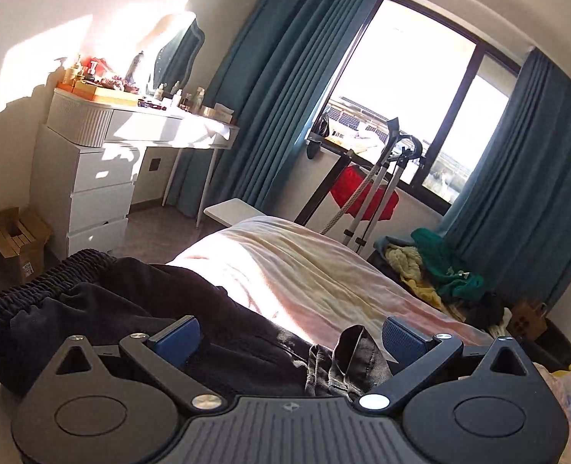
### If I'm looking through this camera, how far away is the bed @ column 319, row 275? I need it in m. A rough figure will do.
It's roughly 0.63 m from the lens.

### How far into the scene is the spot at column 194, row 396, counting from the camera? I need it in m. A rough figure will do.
Roughly 0.06 m.

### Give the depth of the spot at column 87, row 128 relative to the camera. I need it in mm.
Looks like 777 mm.

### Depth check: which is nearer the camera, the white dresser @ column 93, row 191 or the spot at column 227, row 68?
The white dresser @ column 93, row 191, by the look of it.

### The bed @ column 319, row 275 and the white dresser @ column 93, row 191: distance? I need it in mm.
About 918 mm, straight-line.

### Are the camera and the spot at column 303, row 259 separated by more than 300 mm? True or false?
true

